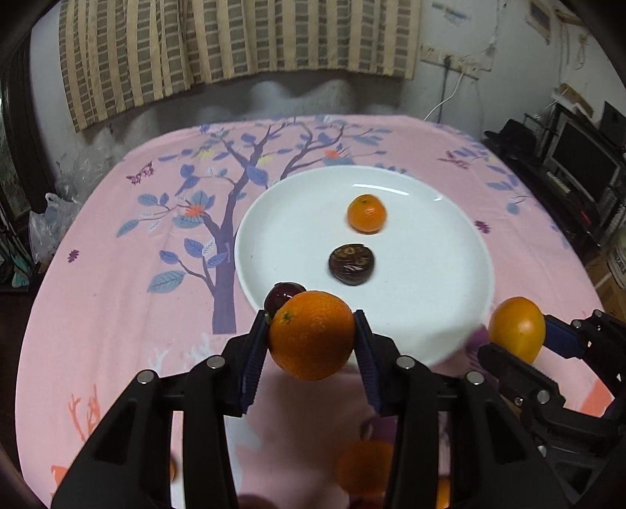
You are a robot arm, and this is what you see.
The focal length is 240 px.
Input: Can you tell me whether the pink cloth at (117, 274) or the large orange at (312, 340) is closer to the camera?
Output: the large orange
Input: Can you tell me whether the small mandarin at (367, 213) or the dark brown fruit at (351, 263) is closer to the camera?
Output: the dark brown fruit
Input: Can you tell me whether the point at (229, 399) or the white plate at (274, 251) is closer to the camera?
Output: the point at (229, 399)
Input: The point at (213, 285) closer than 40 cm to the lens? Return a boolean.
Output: true
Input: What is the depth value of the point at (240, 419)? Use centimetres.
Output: 14.4 cm
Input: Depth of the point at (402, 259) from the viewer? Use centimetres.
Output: 23.6 cm
